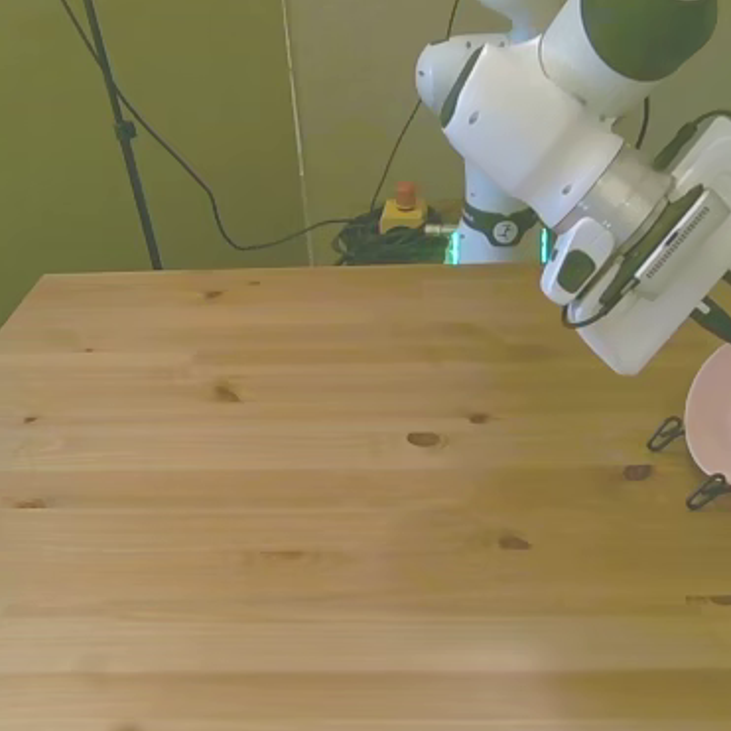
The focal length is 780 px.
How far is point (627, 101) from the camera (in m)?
0.592
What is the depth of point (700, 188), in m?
0.582
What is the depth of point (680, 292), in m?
0.595
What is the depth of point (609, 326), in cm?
60.5
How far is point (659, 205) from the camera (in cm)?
58.2
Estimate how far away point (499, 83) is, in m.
0.567
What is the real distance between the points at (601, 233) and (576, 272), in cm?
3.5
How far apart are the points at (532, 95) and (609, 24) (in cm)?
7.0
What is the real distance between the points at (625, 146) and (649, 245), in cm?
7.5
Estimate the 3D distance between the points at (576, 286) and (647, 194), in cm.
8.3
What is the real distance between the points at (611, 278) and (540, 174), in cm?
9.6
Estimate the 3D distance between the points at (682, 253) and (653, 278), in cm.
2.8
